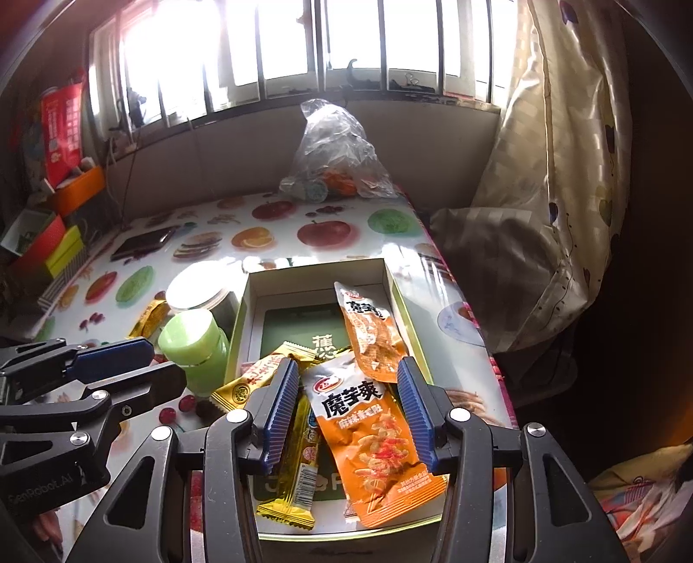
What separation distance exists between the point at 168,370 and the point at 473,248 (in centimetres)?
57.3

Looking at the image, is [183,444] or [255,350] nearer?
[183,444]

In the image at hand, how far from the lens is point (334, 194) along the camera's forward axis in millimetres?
493

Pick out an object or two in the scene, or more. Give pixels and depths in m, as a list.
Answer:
- yellow candy packet (256, 376): 0.166 m
- open green box (249, 299): 0.261 m

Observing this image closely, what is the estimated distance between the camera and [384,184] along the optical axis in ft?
1.50

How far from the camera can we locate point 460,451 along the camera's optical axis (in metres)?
0.06

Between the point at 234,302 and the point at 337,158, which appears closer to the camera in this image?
the point at 234,302

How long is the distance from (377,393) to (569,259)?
1.541 ft

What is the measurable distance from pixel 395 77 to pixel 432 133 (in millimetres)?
172

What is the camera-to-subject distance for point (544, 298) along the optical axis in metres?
0.42

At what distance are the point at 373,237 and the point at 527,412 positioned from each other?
23.56 inches

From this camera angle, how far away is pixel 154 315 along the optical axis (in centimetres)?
26.0

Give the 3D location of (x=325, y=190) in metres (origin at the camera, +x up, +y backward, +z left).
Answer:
(0.201, -0.487, 0.038)

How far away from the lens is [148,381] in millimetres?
92

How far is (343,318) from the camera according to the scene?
261 millimetres

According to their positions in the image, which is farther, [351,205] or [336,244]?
[351,205]

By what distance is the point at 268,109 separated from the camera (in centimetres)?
48.4

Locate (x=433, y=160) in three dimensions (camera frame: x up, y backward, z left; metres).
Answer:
(0.330, -0.569, -0.216)
